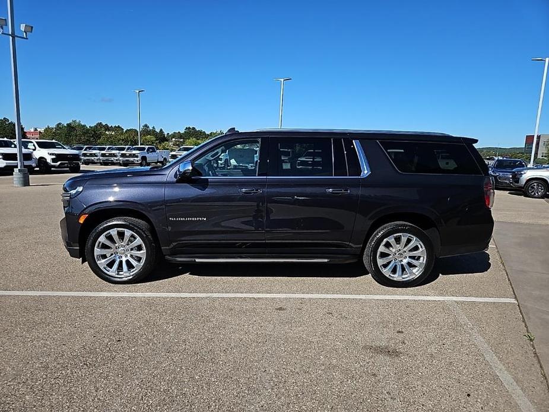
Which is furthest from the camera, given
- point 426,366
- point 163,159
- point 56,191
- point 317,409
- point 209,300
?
point 163,159

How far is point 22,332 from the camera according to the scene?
11.6ft

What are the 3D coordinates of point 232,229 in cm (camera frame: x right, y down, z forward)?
(-48, 27, 470)

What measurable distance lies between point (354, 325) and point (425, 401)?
45.6 inches

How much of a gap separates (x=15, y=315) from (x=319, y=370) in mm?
2936

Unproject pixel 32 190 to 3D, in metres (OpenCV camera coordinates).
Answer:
(-8.43, -0.53, 14.17)

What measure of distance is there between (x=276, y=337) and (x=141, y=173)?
2520 mm

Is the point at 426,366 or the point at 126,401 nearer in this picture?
the point at 126,401

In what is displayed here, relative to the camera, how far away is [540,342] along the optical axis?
3.52 metres

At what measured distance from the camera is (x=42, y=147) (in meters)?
23.1

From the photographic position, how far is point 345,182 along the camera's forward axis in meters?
4.70

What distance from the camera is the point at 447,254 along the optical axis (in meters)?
4.93

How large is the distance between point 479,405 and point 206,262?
3101 millimetres

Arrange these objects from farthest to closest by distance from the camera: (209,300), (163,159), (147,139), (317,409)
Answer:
(147,139) > (163,159) > (209,300) > (317,409)

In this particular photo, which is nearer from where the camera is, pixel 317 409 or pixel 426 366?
pixel 317 409

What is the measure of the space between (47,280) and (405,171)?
4.48 metres

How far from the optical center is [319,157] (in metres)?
4.79

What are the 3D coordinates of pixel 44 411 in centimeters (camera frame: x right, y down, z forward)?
(-141, 126, 251)

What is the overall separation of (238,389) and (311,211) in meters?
2.34

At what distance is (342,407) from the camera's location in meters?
2.60

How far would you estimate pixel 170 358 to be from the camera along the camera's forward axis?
3.15 metres

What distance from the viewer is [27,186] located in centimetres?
1556

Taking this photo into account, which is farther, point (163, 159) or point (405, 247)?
point (163, 159)
